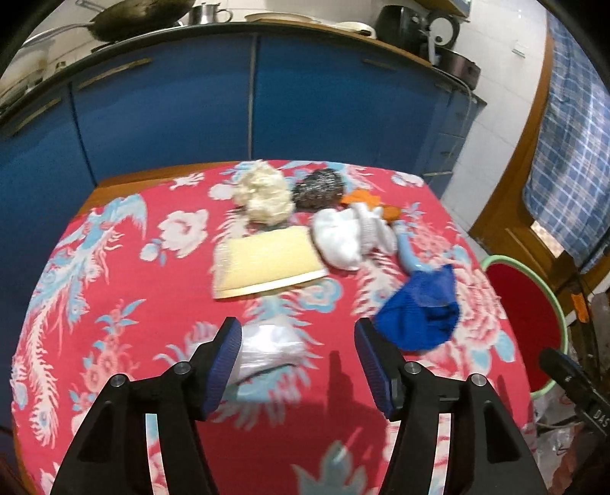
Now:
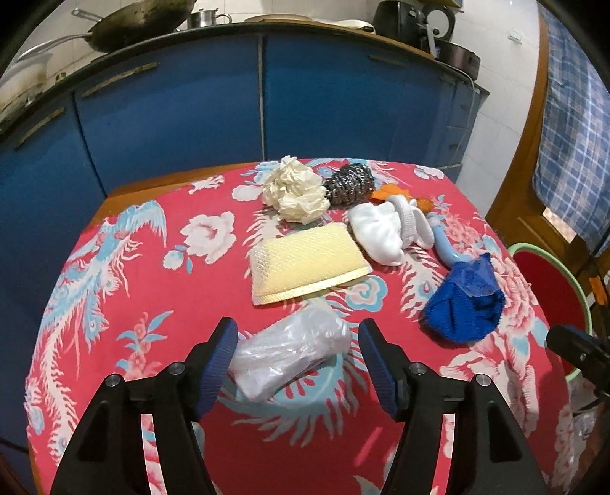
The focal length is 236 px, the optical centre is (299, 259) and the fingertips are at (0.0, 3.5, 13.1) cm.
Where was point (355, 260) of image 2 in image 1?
[311, 262]
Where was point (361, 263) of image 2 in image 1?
[316, 266]
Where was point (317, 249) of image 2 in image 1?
[277, 250]
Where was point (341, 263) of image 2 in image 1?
[297, 264]
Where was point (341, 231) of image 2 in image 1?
[302, 234]
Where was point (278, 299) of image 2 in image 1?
[236, 294]
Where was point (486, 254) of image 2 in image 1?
[449, 265]
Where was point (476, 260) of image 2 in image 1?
[436, 271]
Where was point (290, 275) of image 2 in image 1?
[249, 273]
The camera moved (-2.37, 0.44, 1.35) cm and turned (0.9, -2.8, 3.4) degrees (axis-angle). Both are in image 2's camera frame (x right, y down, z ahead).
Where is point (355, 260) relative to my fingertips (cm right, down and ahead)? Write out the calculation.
Match in image 1: (311, 262)
Lens distortion: small
Without the rotation = (311, 262) rotated by (-0.9, 2.8, -3.4) degrees = (323, 265)
Disparity in x = 323 - 355 = -32 px
Pixels from centre = 323 - 299 = 24 px
Depth = (focal length * move right - pixels from centre * move ahead) / disparity = (236 * (-2.37) - 24 * 1.35) / (-32) = (-559.32 - 32.4) / (-32) = -591.72 / (-32) = 18.5 cm
Right of the camera = (x - centre x) * depth / focal length = (355 - 299) * 18.5 / 236 = 4.4 cm
Down from the camera = (y - centre y) * depth / focal length = (260 - 259) * 18.5 / 236 = 0.1 cm
Offset = (right, down, depth) - fingertips = (4.4, 0.1, 18.5) - (0.0, 3.5, 13.1) = (4.4, -3.4, 5.4) cm
Would the fingertips close on that exact spot? no
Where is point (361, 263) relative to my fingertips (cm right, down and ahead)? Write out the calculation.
Match in image 1: (316, 266)
Lens distortion: small
Without the rotation = (316, 266) rotated by (-0.9, 2.8, -3.4) degrees = (328, 268)
Disparity in x = 328 - 361 = -33 px
Pixels from centre = 328 - 299 = 29 px
Depth = (focal length * move right - pixels from centre * move ahead) / disparity = (236 * (-2.37) - 29 * 1.35) / (-33) = (-559.32 - 39.15) / (-33) = -598.47 / (-33) = 18.1 cm
Right of the camera = (x - centre x) * depth / focal length = (361 - 299) * 18.1 / 236 = 4.8 cm
Down from the camera = (y - centre y) * depth / focal length = (263 - 259) * 18.1 / 236 = 0.3 cm
Offset = (right, down, depth) - fingertips = (4.8, 0.3, 18.1) - (0.0, 3.5, 13.1) = (4.8, -3.2, 5.0) cm
Would the fingertips close on that exact spot? no
